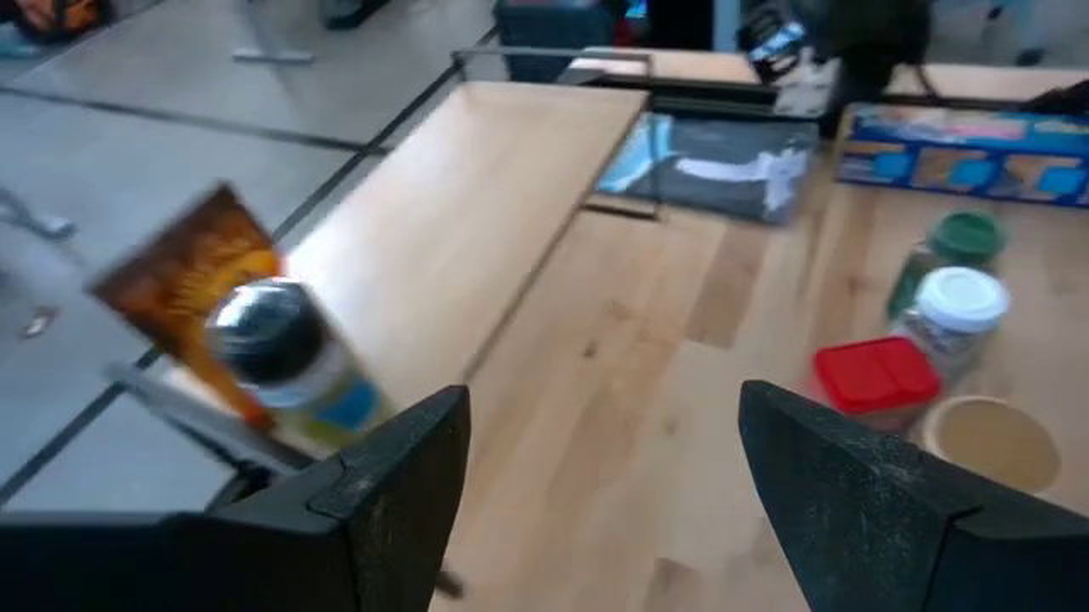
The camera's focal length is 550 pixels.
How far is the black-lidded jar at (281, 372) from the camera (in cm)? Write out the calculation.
Actual size: about 3.9 cm
Edge pixels: (253, 393), (334, 335)
Apparent size = sqrt((334 - 253)^2 + (393 - 335)^2) = 100 px
Distance = focal length * actual size / apparent size = 550 * 3.9 / 100 = 21.4 cm
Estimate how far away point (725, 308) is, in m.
0.498
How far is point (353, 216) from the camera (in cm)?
43.8
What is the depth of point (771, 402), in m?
0.092
